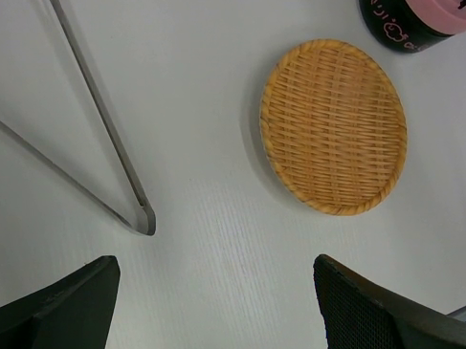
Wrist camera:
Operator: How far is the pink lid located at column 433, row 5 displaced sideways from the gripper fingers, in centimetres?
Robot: Should be 21cm right.
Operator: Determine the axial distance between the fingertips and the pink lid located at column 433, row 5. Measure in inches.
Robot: About 12in.
